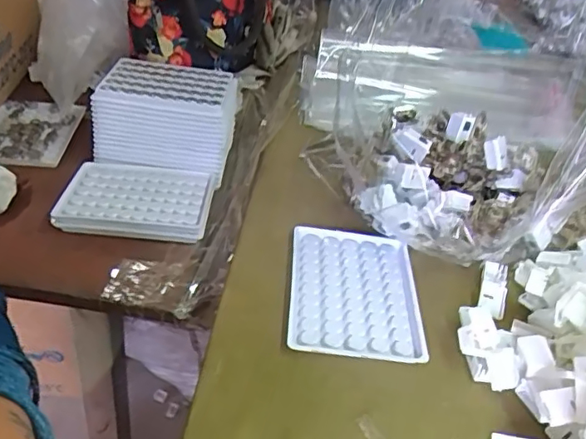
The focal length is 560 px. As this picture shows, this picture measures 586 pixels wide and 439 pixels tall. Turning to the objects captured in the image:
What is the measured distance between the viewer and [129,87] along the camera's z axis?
1.807 feet

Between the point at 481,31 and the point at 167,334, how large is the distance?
74.8 cm

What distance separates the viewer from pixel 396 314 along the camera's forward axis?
1.321 ft

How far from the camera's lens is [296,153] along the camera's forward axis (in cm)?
56.0

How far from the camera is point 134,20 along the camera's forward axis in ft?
1.968

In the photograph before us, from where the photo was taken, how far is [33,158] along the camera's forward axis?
57.0cm

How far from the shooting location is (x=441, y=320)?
406 millimetres

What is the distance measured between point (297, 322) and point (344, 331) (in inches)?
1.27

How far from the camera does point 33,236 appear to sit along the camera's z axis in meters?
0.490

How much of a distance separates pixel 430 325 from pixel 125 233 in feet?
0.878

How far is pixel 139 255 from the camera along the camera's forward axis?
0.488 m

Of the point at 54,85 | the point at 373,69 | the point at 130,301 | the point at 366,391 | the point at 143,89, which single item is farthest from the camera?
the point at 373,69

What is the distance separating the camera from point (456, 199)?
44.1 centimetres

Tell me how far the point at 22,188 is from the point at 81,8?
0.213m

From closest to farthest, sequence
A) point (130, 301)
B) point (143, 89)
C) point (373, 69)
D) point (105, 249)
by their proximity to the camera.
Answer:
point (130, 301) → point (105, 249) → point (143, 89) → point (373, 69)

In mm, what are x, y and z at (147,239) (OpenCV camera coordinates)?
(-127, 17, 493)

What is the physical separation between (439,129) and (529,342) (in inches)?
8.80

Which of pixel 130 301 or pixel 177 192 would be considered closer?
pixel 130 301

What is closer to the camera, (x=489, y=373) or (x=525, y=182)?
(x=489, y=373)

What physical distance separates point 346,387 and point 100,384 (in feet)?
1.149

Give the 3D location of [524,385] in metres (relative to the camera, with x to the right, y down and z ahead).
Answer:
(0.146, 0.105, 0.353)

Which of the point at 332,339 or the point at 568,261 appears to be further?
the point at 568,261

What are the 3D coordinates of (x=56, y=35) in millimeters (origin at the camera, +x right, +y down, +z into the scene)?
(-256, -200, 617)
